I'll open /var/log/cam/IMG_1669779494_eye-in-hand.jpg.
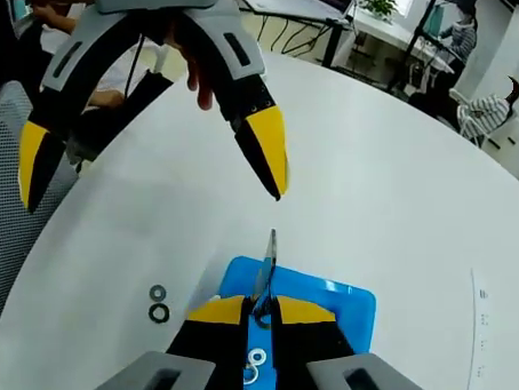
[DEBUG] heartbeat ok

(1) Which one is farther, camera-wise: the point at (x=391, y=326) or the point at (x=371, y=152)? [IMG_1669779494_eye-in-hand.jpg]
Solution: The point at (x=371, y=152) is the farther one.
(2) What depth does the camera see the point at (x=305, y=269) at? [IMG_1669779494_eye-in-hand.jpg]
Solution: The point at (x=305, y=269) sits about 0.232 meters away.
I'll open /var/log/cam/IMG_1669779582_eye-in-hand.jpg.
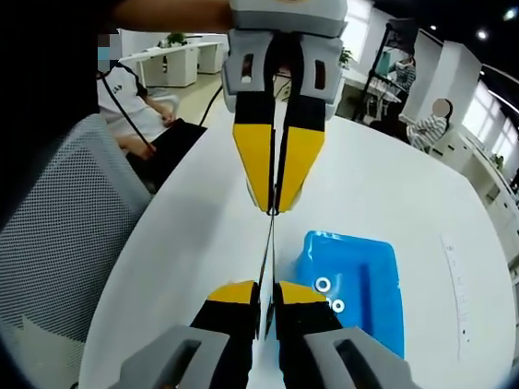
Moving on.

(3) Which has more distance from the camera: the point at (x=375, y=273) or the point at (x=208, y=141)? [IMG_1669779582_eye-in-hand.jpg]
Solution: Probably the point at (x=208, y=141).
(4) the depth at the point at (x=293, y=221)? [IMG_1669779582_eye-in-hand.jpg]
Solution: Approximately 0.279 meters.
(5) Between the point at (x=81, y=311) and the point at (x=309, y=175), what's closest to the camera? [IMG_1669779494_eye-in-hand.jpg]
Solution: Going with the point at (x=81, y=311).
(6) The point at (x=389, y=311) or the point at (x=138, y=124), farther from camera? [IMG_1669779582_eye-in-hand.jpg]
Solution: I think the point at (x=138, y=124).
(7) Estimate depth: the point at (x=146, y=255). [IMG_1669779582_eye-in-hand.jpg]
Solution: I'd say 0.210 meters.
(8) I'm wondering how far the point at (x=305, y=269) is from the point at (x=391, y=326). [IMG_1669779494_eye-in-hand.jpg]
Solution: About 0.119 meters.
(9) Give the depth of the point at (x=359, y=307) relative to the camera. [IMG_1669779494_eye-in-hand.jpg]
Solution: About 0.175 meters.
